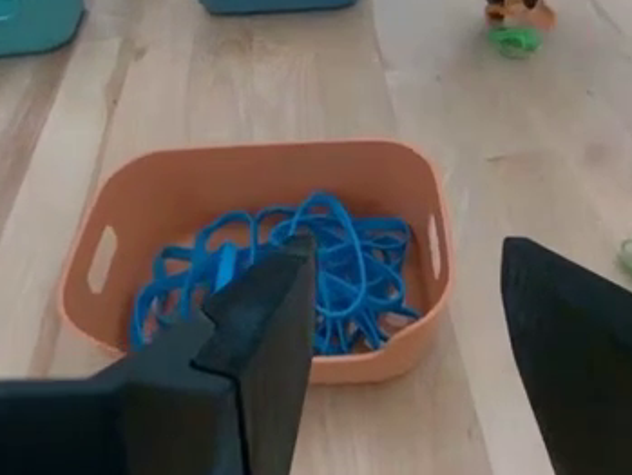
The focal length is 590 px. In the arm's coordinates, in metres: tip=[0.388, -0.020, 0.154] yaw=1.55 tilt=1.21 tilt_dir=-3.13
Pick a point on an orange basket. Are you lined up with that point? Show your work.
Orange basket: pixel (180, 185)
Where the gripper would land if it went straight down: below the image
Error right in the image ≈ -0.108 m
Error up in the image ≈ 0.140 m
Image right, in the arm's axes = (cos(yaw), sin(yaw)) = (cos(1.55), sin(1.55)) = (0.021, 1.000)
Image up, in the arm's axes = (-sin(yaw), cos(yaw)) = (-1.000, 0.021)
Move = error right × image right + error up × image up = -0.108 × (0.021, 1.000) + 0.140 × (-1.000, 0.021) = (-0.142, -0.105) m
Target = tip + move = (0.388, -0.020) + (-0.142, -0.105) = (0.246, -0.125) m
Length of the move = √((-0.142)² + (-0.105)²) = 0.177 m
Lined up (within 0.02 m)? 0.177 ≥ 0.02, so no
